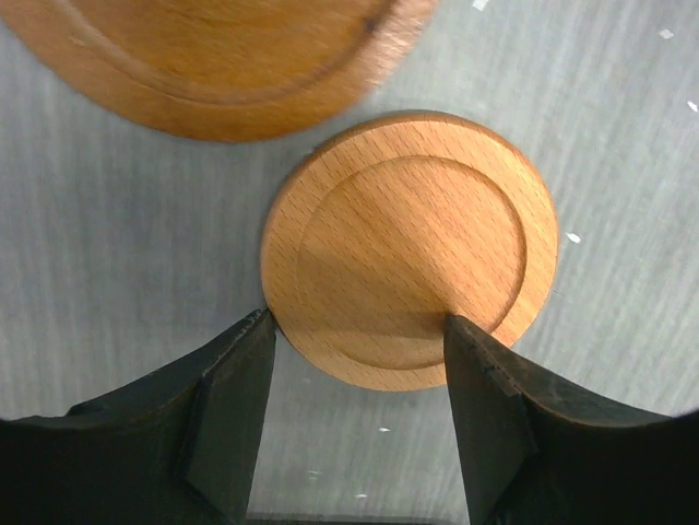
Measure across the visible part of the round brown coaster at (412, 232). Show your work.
True size ≈ 8.7 cm
Opposite edges: (279, 323), (537, 175)
Size in the image = √((537 − 279)² + (323 − 175)²) = 297 px
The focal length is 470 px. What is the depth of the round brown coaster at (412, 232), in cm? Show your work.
Distance = focal length × true size ÷ size in the image = 470 × 8.7 ÷ 297 = 13.8 cm
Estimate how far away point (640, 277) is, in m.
0.160
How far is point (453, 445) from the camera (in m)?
0.182
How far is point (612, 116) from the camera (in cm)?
13.6
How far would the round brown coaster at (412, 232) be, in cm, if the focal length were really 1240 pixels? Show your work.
Distance = focal length × true size ÷ size in the image = 1240 × 8.7 ÷ 297 = 36.3 cm
